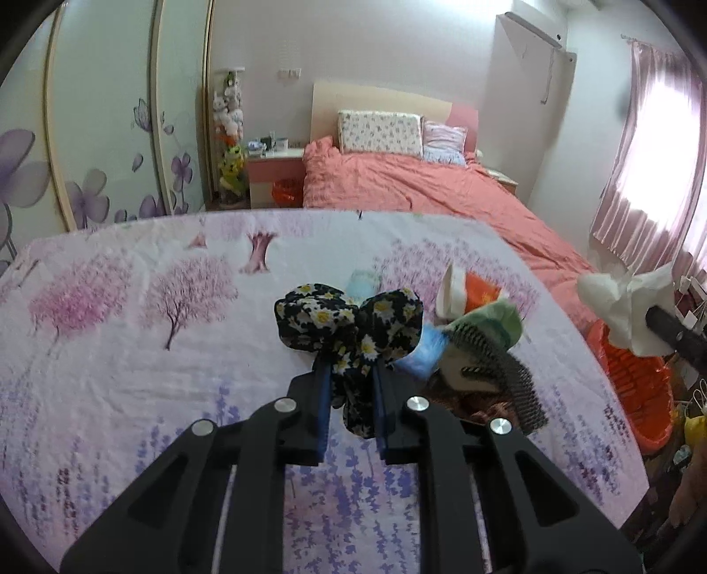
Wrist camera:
**What is the distance between the camera and the flowered tablecloth at (132, 375) in centimeters? Reply in plain English.**
Looks like 18 cm.

**distance from camera to the spot at pixel (495, 356) in centimeters? Reply in plain English.**
I'd estimate 20 cm.

**camera to the spot at pixel (493, 115) distance pls
Use centimeters. Reply in plain English.**
Estimated at 199 cm.

**Depth reading at the black daisy-print cloth in centimeters? Reply in plain English.**
It's about 11 cm away.

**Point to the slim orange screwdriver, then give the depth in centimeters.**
I can't spot any slim orange screwdriver.

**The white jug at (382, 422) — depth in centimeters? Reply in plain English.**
This photo doesn't show any white jug.

